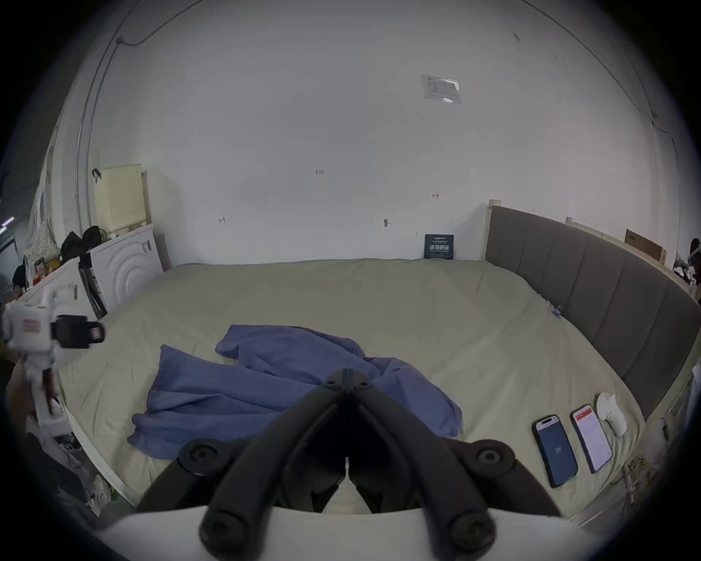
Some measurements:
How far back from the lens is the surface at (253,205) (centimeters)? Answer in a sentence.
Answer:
From the viewpoint of this photo, the surface at (253,205) is 104.5 centimeters away.
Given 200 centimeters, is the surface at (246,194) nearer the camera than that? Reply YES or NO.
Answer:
YES
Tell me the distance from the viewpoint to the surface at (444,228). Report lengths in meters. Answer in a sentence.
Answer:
From the viewpoint of this photo, the surface at (444,228) is 1.053 meters away.
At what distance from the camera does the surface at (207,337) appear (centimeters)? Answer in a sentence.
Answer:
The depth of the surface at (207,337) is 48.5 centimeters.
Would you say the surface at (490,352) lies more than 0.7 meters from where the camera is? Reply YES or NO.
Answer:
NO
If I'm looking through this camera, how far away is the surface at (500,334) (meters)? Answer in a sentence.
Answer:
In this image, the depth of the surface at (500,334) is roughly 0.444 meters.
